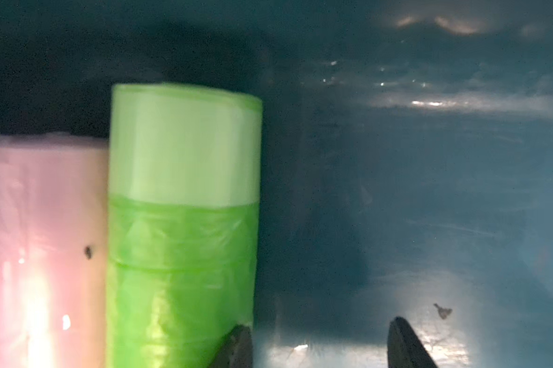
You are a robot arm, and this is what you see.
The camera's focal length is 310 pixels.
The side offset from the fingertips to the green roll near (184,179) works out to 3 centimeters left.
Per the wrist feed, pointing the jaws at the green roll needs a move up.
